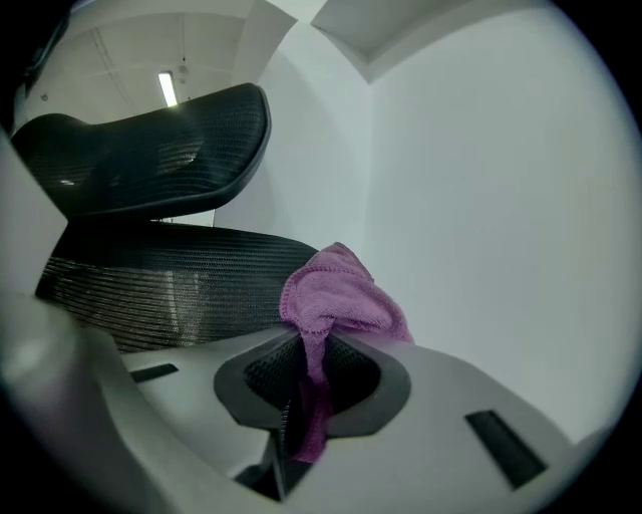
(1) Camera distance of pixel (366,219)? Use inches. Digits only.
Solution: 8.1
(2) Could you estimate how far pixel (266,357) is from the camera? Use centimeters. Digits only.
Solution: 6.2
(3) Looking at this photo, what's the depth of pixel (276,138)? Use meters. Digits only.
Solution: 0.142
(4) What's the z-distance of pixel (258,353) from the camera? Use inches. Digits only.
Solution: 2.4
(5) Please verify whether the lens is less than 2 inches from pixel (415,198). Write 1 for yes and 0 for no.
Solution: 0
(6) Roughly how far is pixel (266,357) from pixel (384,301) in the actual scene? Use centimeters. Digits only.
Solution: 8.2
